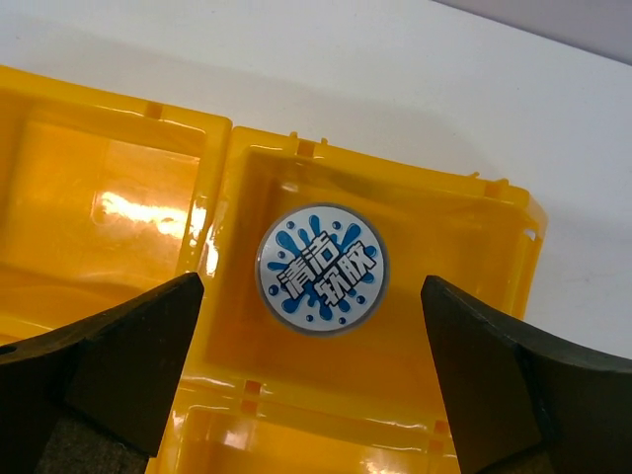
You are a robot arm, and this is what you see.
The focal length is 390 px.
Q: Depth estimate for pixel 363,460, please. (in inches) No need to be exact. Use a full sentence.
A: The z-distance from the camera to pixel 363,460 is 10 inches.
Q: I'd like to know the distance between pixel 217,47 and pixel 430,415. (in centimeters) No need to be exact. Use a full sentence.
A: Measured in 3D, the distance from pixel 217,47 to pixel 430,415 is 25 centimeters.
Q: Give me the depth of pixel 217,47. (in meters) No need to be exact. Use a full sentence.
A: The camera sees pixel 217,47 at a depth of 0.25 meters.
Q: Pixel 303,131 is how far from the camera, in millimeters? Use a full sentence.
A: From where the picture was taken, pixel 303,131 is about 252 millimeters away.
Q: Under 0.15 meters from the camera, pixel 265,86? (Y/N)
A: N
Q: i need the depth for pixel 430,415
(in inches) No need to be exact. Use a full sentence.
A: From the lens, pixel 430,415 is about 7 inches away.
